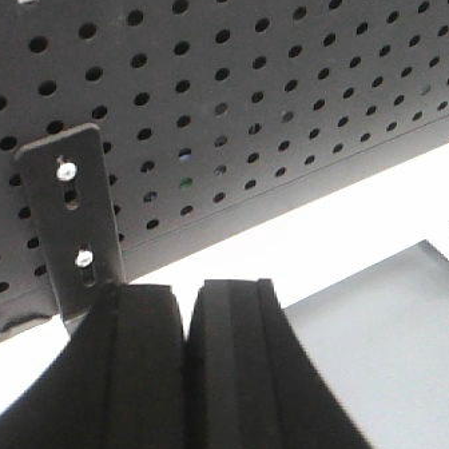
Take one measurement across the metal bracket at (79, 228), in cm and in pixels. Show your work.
Physical size ≈ 2.8 cm
Endpoints: (40, 240), (113, 218)
Size in pixels = √((113 - 40)² + (240 - 218)²) = 76 px
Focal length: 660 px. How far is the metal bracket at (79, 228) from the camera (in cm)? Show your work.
Depth = focal length · physical size / size in pixels = 660 · 2.8 / 76 = 24.3 cm
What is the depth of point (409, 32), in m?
0.284
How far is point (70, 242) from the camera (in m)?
0.249
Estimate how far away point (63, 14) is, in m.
0.199
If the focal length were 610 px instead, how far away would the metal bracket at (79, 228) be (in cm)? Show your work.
Depth = focal length · physical size / size in pixels = 610 · 2.8 / 76 = 22.5 cm
